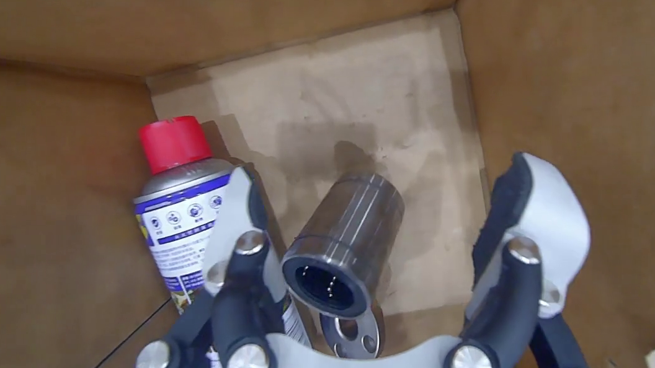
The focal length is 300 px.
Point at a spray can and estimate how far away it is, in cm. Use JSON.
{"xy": [177, 208], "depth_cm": 14.9}
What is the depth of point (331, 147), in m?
0.206
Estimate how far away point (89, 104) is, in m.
0.153
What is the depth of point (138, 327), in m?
0.154
